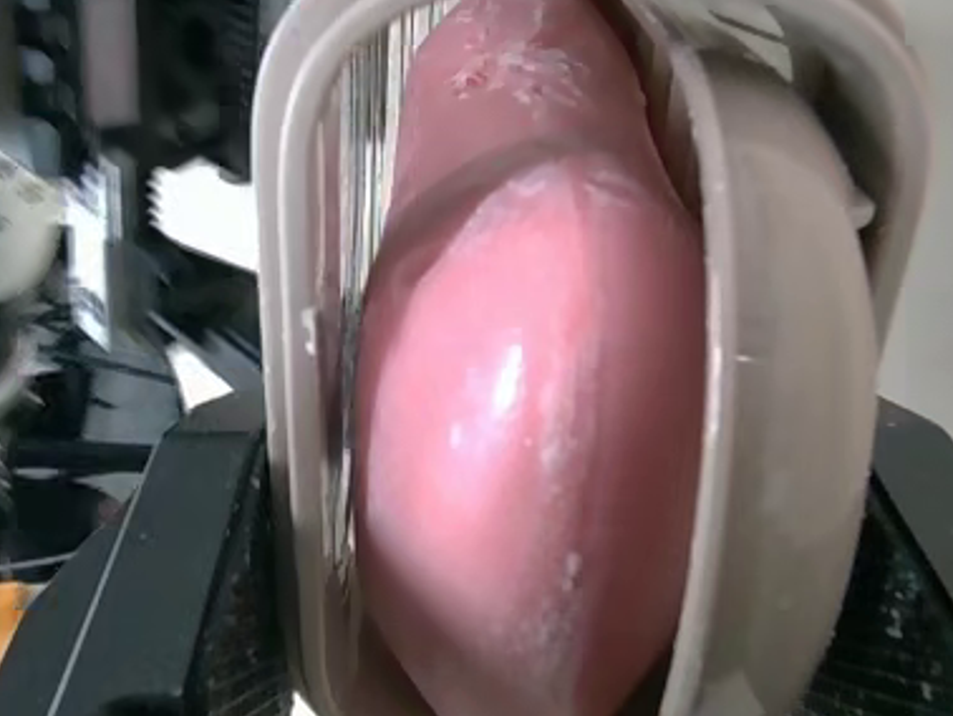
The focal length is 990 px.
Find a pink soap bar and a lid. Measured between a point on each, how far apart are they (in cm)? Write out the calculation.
Pink soap bar: at (535, 303), depth ≈ 5.7 cm
Lid: at (770, 56), depth ≈ 6.6 cm
Difference in the image plane ≈ 2.4 cm
Depth difference = 6.6 − 5.7 = 0.9 cm
Straight-line distance = √(difference in the image plane² + depth difference²) = √(2.4² + 0.9²) = 2.6 cm
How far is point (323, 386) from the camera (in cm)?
6.8
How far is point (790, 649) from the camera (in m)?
0.06
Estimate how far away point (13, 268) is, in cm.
28.0
